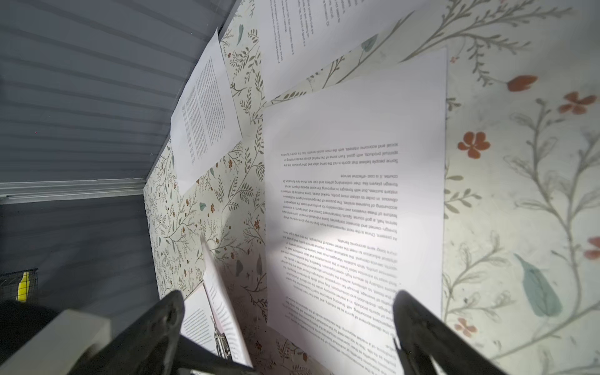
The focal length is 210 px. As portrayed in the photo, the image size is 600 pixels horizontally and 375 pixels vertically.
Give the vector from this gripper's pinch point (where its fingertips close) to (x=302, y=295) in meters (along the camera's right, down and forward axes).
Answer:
(0.016, 0.081, 0.170)

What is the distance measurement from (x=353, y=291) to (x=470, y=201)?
13.0 centimetres

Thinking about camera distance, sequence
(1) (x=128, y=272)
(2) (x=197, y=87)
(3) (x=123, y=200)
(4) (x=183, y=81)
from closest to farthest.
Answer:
(2) (x=197, y=87) < (4) (x=183, y=81) < (1) (x=128, y=272) < (3) (x=123, y=200)

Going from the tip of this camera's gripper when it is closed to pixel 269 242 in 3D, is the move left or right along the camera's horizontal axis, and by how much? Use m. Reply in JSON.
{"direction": "left", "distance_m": 0.029}

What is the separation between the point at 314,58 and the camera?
0.234m

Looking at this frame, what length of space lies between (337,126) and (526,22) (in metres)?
0.136

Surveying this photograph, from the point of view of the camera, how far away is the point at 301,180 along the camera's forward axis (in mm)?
257

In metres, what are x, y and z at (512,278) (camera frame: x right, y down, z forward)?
(0.144, 0.058, 0.136)

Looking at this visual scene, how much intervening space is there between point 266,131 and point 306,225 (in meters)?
0.135

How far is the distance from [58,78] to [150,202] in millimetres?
432

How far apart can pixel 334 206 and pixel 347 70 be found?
13.0 cm

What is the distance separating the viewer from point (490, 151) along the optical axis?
140 mm

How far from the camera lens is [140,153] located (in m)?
0.683

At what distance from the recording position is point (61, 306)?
0.602m

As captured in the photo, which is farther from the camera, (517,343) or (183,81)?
(183,81)

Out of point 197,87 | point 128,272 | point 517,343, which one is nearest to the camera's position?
point 517,343

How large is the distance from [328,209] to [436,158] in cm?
10.9

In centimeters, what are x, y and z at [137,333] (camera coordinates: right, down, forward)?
(-4.8, 4.5, 6.7)

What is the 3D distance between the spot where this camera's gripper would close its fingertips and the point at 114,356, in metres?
0.060

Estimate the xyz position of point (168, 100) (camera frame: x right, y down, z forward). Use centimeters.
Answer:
(-29.9, -19.0, 51.9)

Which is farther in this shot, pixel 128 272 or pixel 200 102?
pixel 128 272

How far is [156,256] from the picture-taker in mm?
714

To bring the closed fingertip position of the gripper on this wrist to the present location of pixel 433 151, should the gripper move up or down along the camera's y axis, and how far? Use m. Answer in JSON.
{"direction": "up", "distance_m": 0.073}

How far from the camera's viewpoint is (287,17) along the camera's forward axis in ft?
0.847

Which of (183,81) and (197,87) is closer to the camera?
(197,87)

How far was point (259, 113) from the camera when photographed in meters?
0.305

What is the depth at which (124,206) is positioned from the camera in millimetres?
789
